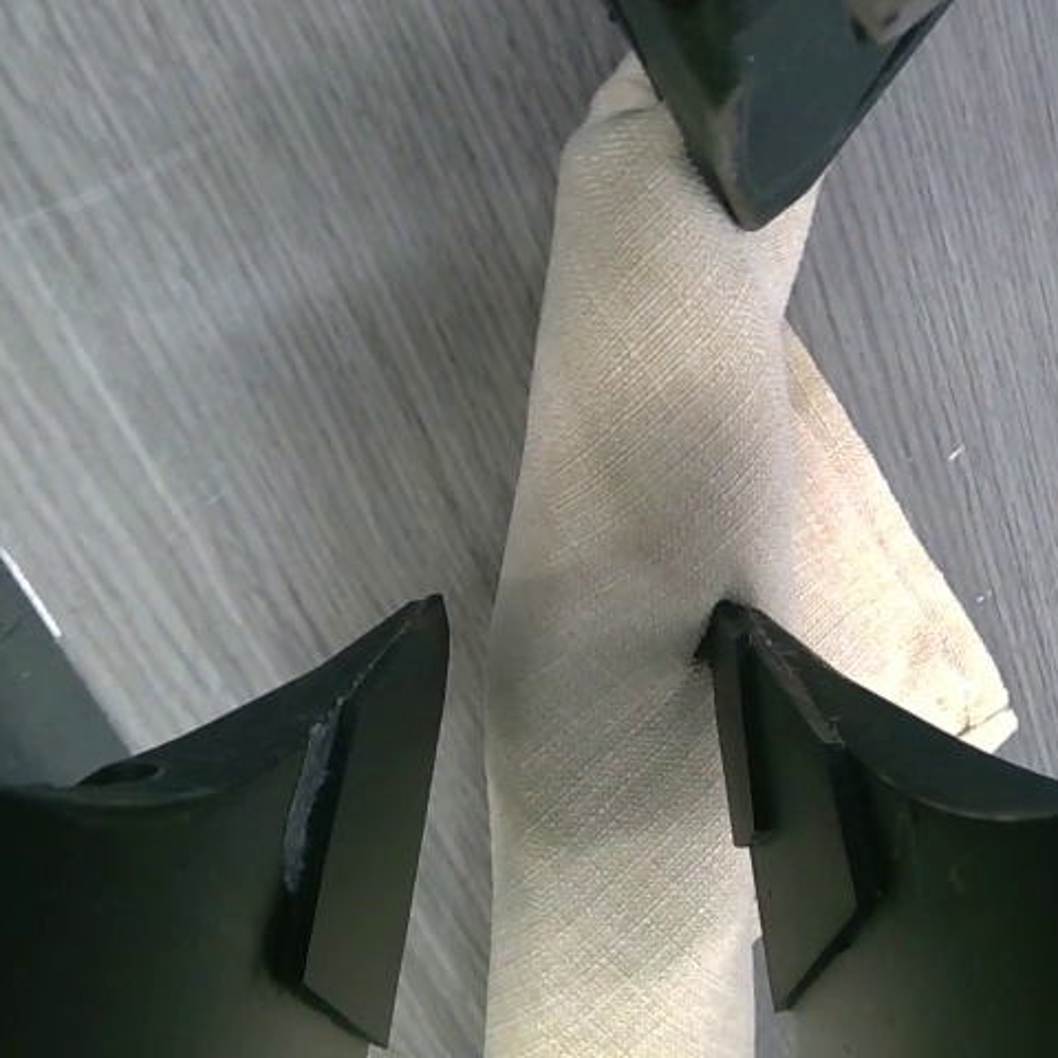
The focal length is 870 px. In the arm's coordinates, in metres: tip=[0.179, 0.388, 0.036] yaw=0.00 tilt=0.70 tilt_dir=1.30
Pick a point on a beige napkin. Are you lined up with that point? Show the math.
Beige napkin: pixel (640, 554)
Going straight down, the gripper lands at: (582, 632)
Error right in the image ≈ 0.008 m
Error up in the image ≈ 0.015 m
Image right, in the arm's axes = (cos(yaw), sin(yaw)) = (cos(0.00), sin(0.00)) = (1.000, 0.000)
Image up, in the arm's axes = (-sin(yaw), cos(yaw)) = (0.000, 1.000)
Move = error right × image right + error up × image up = 0.008 × (1.000, 0.000) + 0.015 × (0.000, 1.000) = (0.008, 0.015) m
Goal = tip + move = (0.179, 0.388) + (0.008, 0.015) = (0.187, 0.403) m
Length of the move = √(0.008² + 0.015²) = 0.017 m
Lined up (within 0.02 m)? 0.017 < 0.02, so yes
